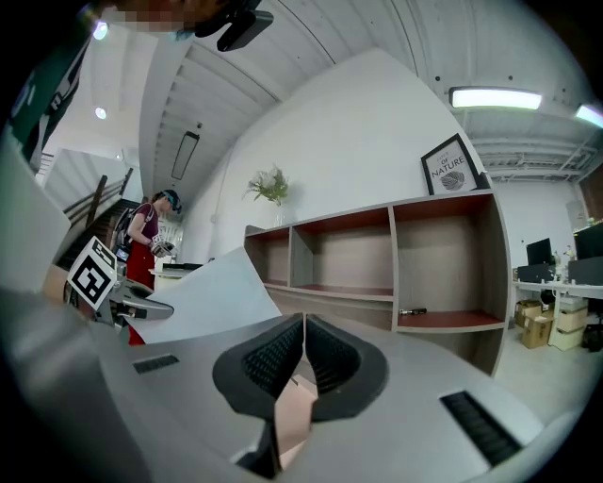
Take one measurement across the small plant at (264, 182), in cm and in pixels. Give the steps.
Physical size ≈ 19.2 cm
Opposite edges: (250, 179), (287, 188)
Size in pixels = √((287 - 250)² + (188 - 179)²) = 38 px
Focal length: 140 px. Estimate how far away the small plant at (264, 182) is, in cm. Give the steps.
Depth = focal length · physical size / size in pixels = 140 · 19.2 / 38 = 70.7 cm
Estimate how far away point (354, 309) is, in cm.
44.0
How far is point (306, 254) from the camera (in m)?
0.585
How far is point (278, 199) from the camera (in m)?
0.714
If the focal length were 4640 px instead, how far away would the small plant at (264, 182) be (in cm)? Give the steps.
Depth = focal length · physical size / size in pixels = 4640 · 19.2 / 38 = 2344.4 cm
